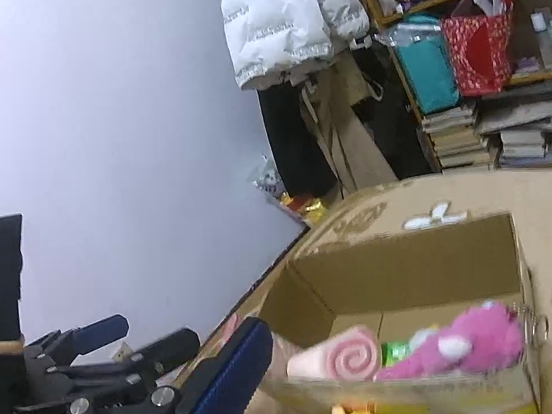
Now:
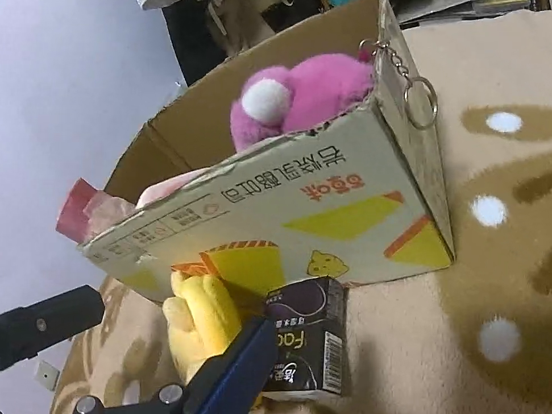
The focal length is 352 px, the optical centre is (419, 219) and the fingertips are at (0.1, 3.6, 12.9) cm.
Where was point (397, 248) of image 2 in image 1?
[507, 413]
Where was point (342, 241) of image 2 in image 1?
[474, 410]
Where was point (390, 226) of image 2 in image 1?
[509, 405]
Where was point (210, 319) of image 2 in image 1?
out of view
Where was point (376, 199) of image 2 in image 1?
[506, 397]
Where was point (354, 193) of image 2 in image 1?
[495, 394]
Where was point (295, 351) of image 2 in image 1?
out of view
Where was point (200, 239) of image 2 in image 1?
[375, 397]
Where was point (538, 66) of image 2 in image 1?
out of view
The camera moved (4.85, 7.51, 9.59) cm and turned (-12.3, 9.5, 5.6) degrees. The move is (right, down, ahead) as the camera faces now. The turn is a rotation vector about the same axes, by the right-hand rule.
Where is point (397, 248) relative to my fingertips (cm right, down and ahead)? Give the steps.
Same point in image 1: (507, 413)
Lens distortion: too large to triangulate
Depth by eye ≈ 17.2 cm
Right of the camera = (x - centre x) × depth / focal length = (397 - 419) × 17.2 / 352 = -1.1 cm
Down from the camera = (y - centre y) × depth / focal length = (248 - 219) × 17.2 / 352 = 1.4 cm
From the fingertips = (right, down, depth) - fingertips = (-1.1, 1.4, 17.2) - (0.1, 3.6, 12.9) = (-1.2, -2.2, 4.3) cm
Is that point where the fingertips would close? no
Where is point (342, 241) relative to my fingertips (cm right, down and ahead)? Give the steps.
Same point in image 1: (474, 410)
Lens distortion: too large to triangulate
Depth by eye ≈ 16.3 cm
Right of the camera = (x - centre x) × depth / focal length = (342 - 419) × 16.3 / 352 = -3.6 cm
Down from the camera = (y - centre y) × depth / focal length = (241 - 219) × 16.3 / 352 = 1.0 cm
From the fingertips = (right, down, depth) - fingertips = (-3.6, 1.0, 16.3) - (0.1, 3.6, 12.9) = (-3.7, -2.6, 3.4) cm
Is that point where the fingertips would close? no
